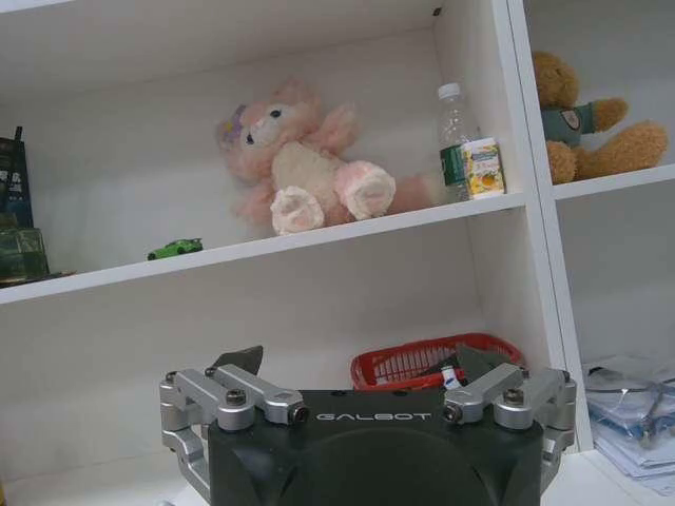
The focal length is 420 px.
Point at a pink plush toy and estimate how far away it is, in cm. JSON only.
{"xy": [277, 144], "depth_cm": 64.1}
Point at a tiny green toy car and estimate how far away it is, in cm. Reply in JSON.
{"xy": [181, 245], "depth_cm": 58.9}
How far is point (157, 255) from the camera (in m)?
0.59
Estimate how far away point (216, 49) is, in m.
0.67
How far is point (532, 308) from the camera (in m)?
0.55
